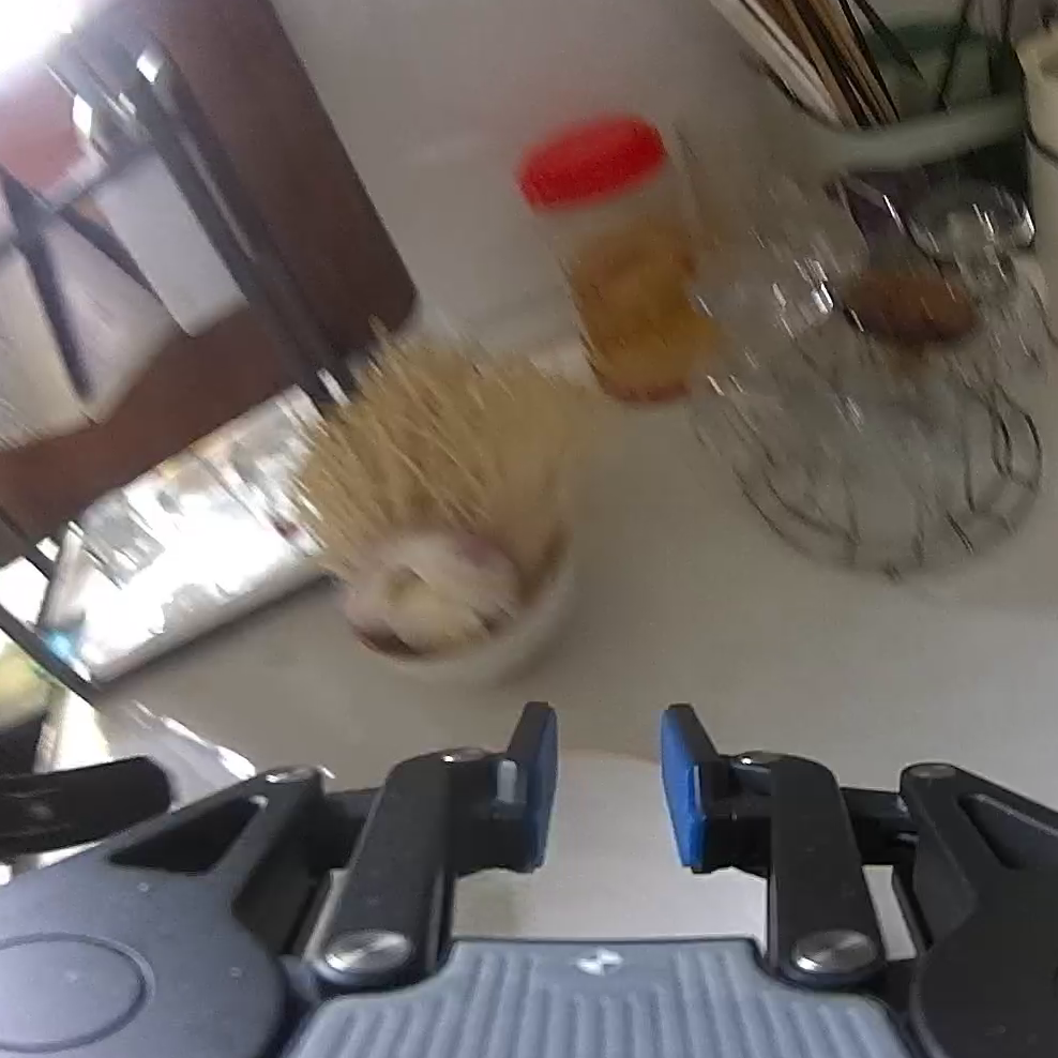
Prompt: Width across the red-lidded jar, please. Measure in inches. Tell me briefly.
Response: The estimated width of the red-lidded jar is 3.2 inches.

